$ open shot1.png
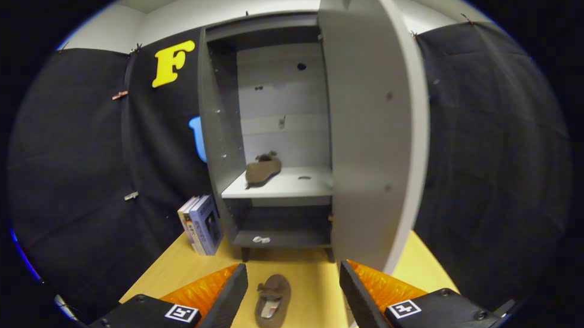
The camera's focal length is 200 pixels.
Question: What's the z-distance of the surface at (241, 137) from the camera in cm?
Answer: Roughly 77.8 centimetres

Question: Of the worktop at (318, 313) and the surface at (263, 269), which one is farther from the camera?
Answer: The surface at (263, 269)

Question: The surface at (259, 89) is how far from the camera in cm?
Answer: Roughly 73.5 centimetres

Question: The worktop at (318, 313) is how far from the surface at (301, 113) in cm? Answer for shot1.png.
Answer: Roughly 80.8 centimetres

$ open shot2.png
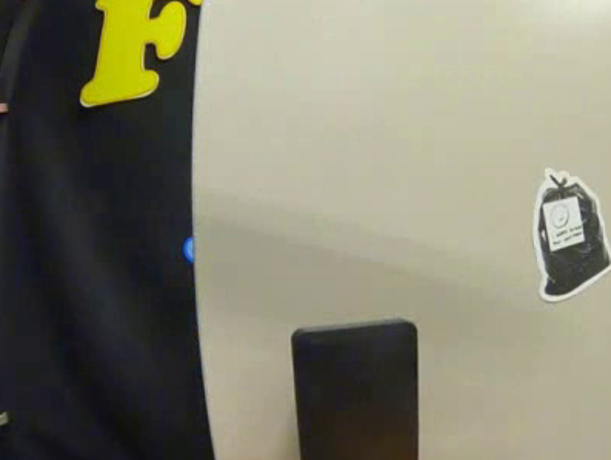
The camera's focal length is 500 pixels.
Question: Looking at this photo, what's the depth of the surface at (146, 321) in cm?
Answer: Roughly 88.8 centimetres

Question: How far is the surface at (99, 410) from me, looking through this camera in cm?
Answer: Roughly 87.9 centimetres

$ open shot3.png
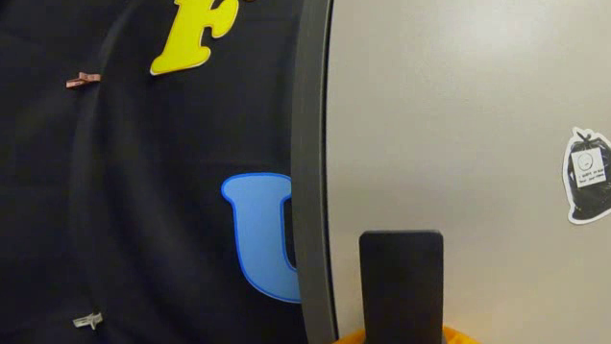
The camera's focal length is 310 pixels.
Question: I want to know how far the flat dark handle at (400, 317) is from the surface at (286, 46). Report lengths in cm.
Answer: Roughly 76.4 centimetres

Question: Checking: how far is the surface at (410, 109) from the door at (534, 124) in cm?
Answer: Roughly 6.1 centimetres

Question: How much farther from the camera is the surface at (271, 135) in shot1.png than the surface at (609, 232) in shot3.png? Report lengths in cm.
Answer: 68.1 centimetres

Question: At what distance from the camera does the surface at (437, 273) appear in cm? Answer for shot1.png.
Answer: Roughly 44.5 centimetres

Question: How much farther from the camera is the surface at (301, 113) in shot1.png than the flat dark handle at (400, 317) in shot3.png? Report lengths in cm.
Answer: 65.9 centimetres

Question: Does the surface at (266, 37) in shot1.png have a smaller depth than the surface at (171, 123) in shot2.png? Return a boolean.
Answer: True

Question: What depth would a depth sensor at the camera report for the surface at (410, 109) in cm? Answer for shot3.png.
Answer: Roughly 13.6 centimetres

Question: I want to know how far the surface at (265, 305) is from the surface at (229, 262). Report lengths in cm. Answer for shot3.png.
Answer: Roughly 13.5 centimetres

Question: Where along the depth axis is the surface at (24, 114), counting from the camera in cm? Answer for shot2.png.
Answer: Roughly 96.9 centimetres

